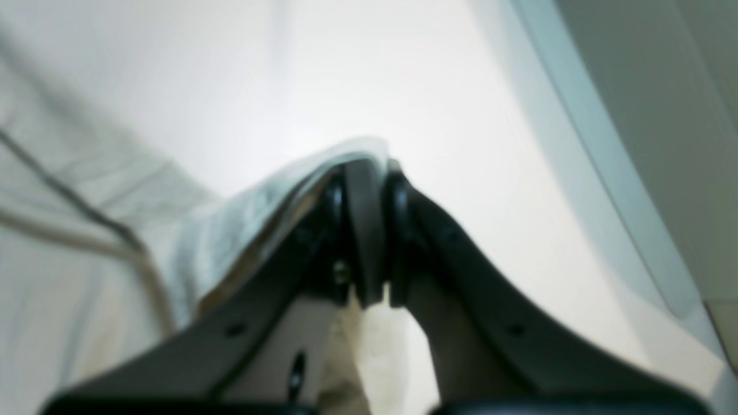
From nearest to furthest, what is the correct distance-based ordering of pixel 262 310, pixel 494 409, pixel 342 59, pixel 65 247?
pixel 494 409
pixel 262 310
pixel 65 247
pixel 342 59

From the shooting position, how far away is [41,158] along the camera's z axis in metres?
0.216

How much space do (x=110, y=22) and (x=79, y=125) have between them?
77 mm

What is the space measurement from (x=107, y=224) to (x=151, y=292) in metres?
0.050

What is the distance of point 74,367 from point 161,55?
0.208m

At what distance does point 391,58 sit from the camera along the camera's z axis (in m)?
0.322

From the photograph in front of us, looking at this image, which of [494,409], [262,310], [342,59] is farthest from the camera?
[342,59]

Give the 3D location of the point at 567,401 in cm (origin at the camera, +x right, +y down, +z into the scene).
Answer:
(2.2, 2.1, 3.7)

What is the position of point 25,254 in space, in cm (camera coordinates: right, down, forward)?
(-20.1, 2.7, 20.9)

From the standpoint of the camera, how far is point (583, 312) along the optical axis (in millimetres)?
354

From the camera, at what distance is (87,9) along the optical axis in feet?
0.790

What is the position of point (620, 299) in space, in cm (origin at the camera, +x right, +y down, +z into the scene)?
(27.6, 10.2, 37.6)

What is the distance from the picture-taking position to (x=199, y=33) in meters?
0.264

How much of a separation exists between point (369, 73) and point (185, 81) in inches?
5.72

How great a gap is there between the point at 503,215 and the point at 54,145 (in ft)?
1.158

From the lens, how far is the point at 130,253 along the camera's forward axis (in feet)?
0.729

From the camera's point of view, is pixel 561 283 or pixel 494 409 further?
pixel 561 283

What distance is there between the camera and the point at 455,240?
0.081 meters

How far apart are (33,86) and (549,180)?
436 mm

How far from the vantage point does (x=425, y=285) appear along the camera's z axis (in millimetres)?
85

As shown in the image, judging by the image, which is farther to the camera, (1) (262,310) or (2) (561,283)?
(2) (561,283)

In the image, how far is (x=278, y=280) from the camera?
0.071m
